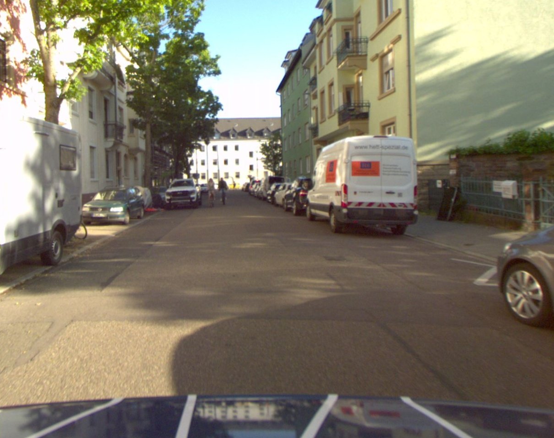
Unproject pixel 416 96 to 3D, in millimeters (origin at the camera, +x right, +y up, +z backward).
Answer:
(5171, 4820, -17348)

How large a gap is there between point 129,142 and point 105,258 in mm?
23536

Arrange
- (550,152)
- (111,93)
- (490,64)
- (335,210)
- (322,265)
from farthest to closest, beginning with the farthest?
(111,93) → (490,64) → (550,152) → (335,210) → (322,265)

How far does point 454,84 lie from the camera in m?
17.4

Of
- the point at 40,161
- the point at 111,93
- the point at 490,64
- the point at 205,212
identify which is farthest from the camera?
the point at 111,93

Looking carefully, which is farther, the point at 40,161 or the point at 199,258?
the point at 199,258

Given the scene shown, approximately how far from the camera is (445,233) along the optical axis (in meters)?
12.7

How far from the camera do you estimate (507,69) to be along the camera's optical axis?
57.9 feet

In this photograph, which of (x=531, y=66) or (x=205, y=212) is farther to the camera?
(x=205, y=212)

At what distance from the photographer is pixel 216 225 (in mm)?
15262

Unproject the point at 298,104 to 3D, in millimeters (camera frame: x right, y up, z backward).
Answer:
(1782, 11533, -42149)

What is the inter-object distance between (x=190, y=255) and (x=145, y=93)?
632 inches

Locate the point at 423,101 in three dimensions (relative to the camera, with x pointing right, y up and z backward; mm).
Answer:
(5404, 4600, -17332)

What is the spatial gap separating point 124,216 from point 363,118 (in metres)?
13.6

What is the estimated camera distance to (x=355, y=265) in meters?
8.30

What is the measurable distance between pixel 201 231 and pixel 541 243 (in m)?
10.1

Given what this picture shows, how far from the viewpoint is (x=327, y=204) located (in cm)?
1325

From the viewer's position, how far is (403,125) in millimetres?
18617

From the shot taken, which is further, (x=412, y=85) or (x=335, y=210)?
(x=412, y=85)

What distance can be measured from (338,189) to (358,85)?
1409 cm

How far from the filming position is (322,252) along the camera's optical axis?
31.6 ft

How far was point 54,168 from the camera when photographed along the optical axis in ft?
24.4

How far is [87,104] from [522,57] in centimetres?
1954
